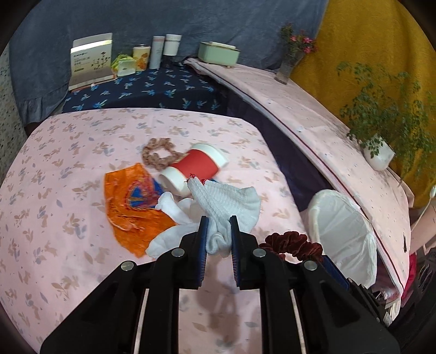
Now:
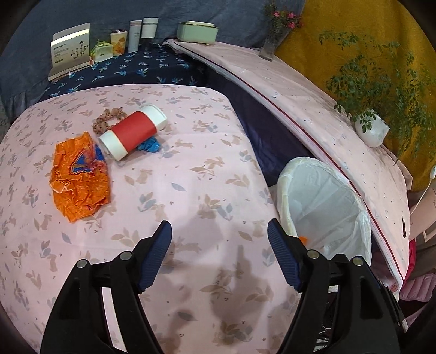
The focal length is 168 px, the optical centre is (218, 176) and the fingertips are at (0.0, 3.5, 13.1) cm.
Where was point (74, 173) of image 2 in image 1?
[139, 209]
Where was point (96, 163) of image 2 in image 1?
[158, 198]
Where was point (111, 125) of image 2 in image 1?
[164, 158]
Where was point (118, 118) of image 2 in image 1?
[166, 149]
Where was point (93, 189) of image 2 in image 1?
[160, 226]
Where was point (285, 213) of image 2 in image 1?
[316, 240]
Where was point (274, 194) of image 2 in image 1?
[306, 223]
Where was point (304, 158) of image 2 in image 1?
[327, 191]
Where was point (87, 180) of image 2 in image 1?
[155, 217]
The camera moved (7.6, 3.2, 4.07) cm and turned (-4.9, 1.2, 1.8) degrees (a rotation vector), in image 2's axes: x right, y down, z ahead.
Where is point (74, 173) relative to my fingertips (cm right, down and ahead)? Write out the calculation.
Match in image 1: (139, 209)
Lens distortion: too large to triangulate
Estimated depth: about 15.0 cm
Right of the camera: about -17.7 cm
Down from the camera: about -0.4 cm
From the fingertips = (right, down, depth) - fingertips = (-17.7, -0.4, 15.0) - (0.0, 3.5, 13.1) = (-17.7, -3.9, 1.9) cm
Between the fingers? no
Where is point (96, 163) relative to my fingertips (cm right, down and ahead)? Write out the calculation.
Match in image 1: (158, 198)
Lens distortion: too large to triangulate
Estimated depth: about 18.0 cm
Right of the camera: about -16.2 cm
Down from the camera: about -1.8 cm
From the fingertips = (right, down, depth) - fingertips = (-16.2, -1.8, 18.0) - (0.0, 3.5, 13.1) = (-16.2, -5.3, 4.9) cm
Between the fingers? no
